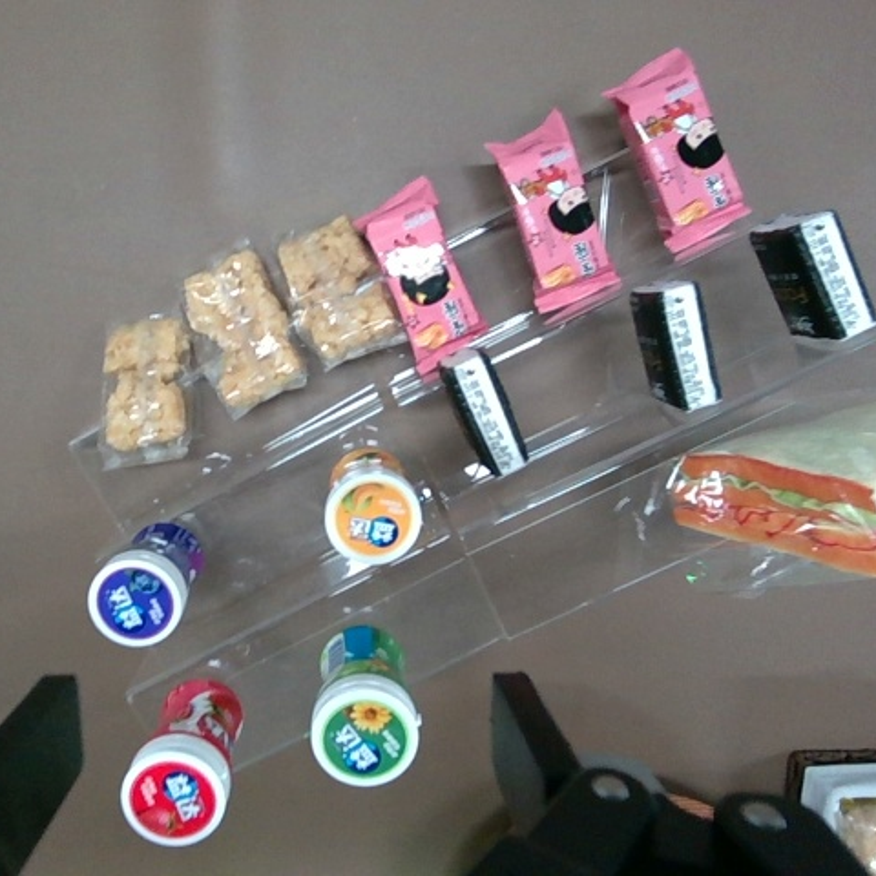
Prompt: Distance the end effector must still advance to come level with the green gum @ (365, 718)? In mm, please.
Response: ~187 millimetres

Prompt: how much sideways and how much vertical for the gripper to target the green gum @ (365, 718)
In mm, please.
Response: right by 24 millimetres, down by 113 millimetres

